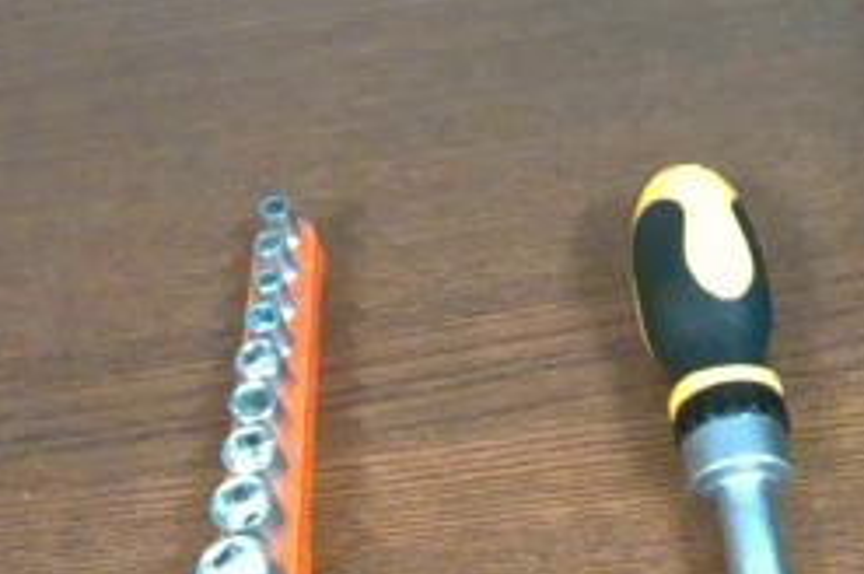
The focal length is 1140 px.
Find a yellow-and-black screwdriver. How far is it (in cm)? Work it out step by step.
Pixel: (701, 264)
Edge pixels: (673, 422), (783, 400)
Apparent size = sqrt((783 - 673)^2 + (422 - 400)^2) = 112 px
Physical size ≈ 2.3 cm
Distance = focal length * physical size / apparent size = 1140 * 2.3 / 112 = 23.4 cm
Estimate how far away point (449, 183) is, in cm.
31.6
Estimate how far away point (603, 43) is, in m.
0.344
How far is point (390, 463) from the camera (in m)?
0.264
